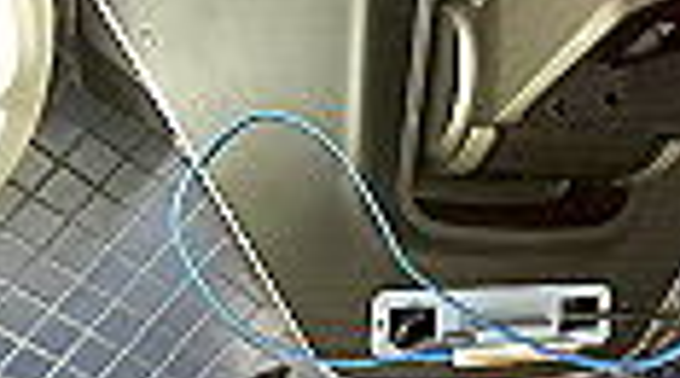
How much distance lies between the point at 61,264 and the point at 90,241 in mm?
43

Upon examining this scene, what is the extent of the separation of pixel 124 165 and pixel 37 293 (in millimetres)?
187

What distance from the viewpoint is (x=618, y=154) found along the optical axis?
13.54 inches

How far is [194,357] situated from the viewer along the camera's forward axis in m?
0.70

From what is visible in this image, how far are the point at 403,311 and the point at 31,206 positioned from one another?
471mm

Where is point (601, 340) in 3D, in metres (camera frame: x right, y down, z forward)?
(0.230, 0.133, 0.446)

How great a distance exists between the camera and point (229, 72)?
357 millimetres

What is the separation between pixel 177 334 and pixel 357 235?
0.41m

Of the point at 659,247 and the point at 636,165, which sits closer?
the point at 636,165

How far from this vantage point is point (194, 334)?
69.9 centimetres

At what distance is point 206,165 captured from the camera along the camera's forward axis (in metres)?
0.36

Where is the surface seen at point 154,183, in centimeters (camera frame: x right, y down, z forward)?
(-22.7, -0.7, 64.9)

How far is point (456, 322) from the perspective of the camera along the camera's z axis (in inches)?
16.03

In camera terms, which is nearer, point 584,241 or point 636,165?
point 636,165

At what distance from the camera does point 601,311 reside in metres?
0.44

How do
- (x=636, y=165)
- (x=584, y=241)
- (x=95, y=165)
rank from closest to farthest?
(x=636, y=165) → (x=584, y=241) → (x=95, y=165)

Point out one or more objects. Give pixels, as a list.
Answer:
- blue cable (270, 119)

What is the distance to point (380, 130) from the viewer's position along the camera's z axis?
373 millimetres
